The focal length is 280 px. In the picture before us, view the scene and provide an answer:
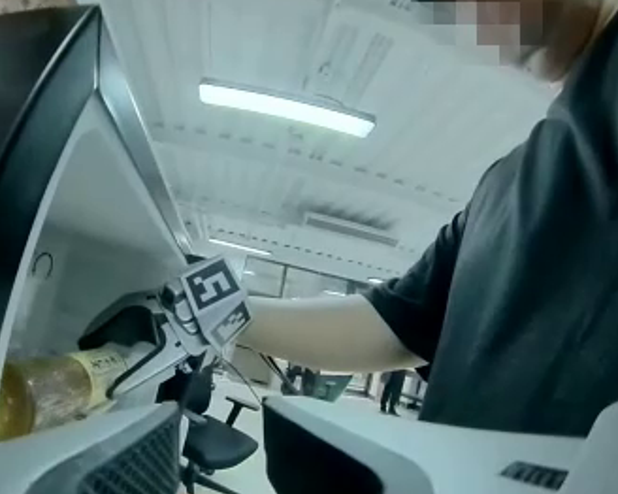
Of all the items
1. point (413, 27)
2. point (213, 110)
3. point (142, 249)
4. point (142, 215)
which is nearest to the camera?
point (142, 215)

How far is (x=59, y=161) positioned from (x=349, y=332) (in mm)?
404

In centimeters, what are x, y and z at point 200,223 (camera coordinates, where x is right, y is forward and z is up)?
(-175.5, 444.9, 40.9)

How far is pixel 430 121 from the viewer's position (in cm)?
252.7

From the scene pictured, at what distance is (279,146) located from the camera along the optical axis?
124.00 inches

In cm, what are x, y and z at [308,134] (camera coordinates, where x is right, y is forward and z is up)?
(2.8, 292.7, 115.7)

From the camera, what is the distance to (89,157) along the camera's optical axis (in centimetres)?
13.0

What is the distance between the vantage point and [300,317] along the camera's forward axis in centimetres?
40.8

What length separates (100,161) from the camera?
135 millimetres

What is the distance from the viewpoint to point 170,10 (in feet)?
4.993

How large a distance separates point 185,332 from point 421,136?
2.980m

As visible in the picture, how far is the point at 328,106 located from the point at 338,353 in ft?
6.211

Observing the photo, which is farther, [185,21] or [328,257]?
[328,257]

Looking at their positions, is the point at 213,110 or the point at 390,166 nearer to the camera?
the point at 213,110

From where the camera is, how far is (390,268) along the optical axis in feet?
17.863

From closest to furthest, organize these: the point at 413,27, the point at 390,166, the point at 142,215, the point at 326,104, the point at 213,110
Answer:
the point at 142,215
the point at 413,27
the point at 326,104
the point at 213,110
the point at 390,166

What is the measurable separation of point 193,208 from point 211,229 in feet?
1.652

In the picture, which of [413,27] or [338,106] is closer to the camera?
[413,27]

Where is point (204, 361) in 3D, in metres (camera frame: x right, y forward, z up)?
(-0.114, 0.296, -0.133)

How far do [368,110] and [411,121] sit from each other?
0.407 m

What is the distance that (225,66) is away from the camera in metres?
2.084

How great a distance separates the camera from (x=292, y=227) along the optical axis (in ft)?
15.001

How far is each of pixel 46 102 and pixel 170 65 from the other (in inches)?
106.54
